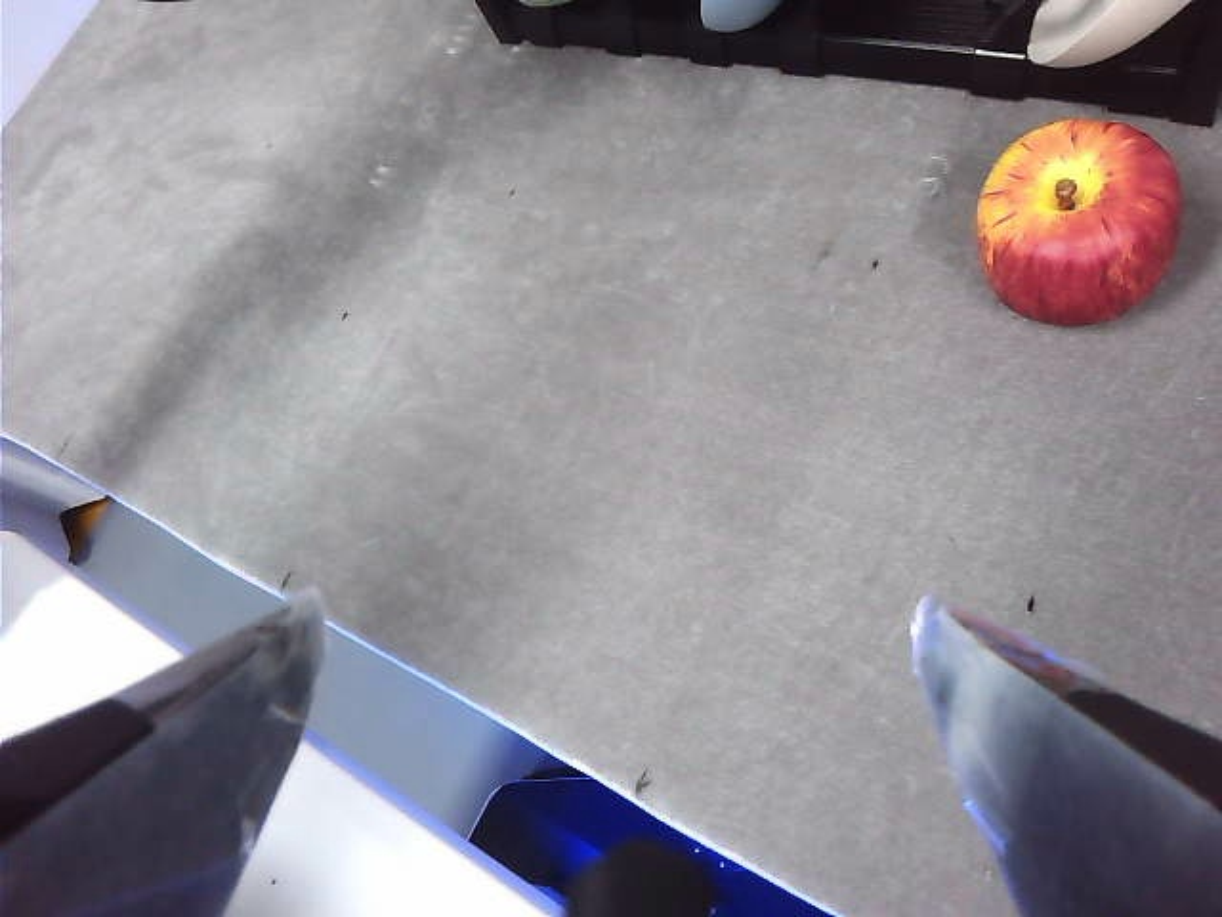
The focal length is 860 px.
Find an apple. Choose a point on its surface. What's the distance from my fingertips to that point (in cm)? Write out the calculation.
Where the fingertips would meet: at (625, 621), depth ~ 13.4 cm
Apple: at (1079, 201), depth ~ 31.0 cm
Ahead = object depth - fingertip depth = 31.0 - 13.4 = 17.6 cm
Right of the fingertips ~ 16.2 cm
Down from the fingertips ~ -11.7 cm
Total distance = sqrt(ahead**2 + right**2 + down**2) = sqrt(17.6**2 + 16.2**2 + (-11.7)**2) = 26.6 cm
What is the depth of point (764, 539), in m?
0.365
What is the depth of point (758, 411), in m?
0.388
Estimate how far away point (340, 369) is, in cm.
49.5
